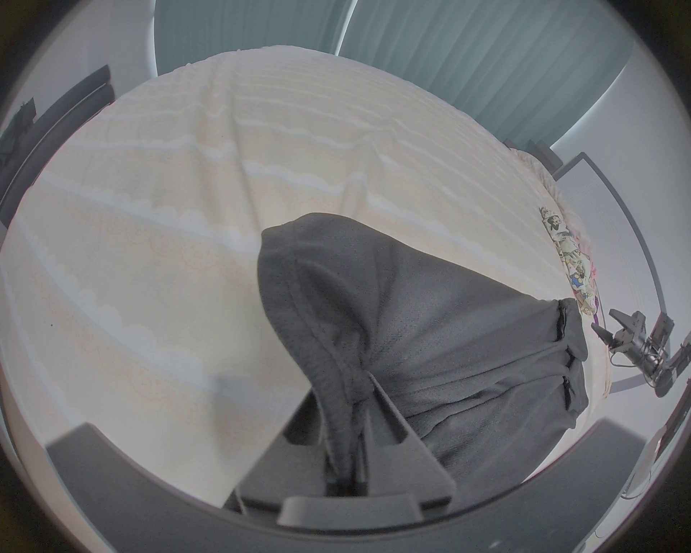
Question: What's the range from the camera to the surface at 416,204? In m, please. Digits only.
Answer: 0.175

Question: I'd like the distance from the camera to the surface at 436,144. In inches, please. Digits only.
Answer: 10.8

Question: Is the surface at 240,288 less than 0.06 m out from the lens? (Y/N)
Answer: N.

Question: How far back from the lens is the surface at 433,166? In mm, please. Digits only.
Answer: 226

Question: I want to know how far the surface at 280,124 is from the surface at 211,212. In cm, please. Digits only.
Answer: 14.3

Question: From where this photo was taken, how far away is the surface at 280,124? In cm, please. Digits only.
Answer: 16.9

